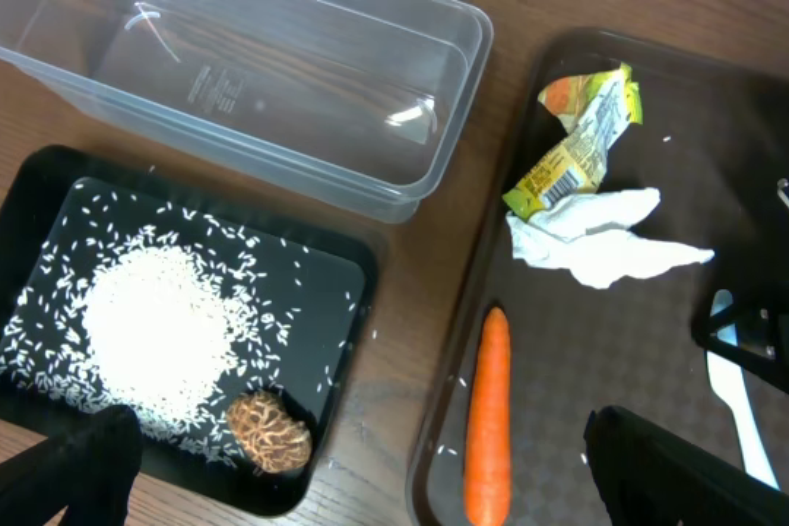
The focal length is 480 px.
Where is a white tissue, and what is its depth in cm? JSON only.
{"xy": [576, 238], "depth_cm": 32.6}
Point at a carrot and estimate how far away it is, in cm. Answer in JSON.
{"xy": [488, 482], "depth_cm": 29.9}
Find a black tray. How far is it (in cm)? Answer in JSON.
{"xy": [339, 271], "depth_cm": 35.6}
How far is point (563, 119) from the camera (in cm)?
33.6
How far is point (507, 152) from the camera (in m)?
0.369
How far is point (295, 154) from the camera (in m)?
0.274
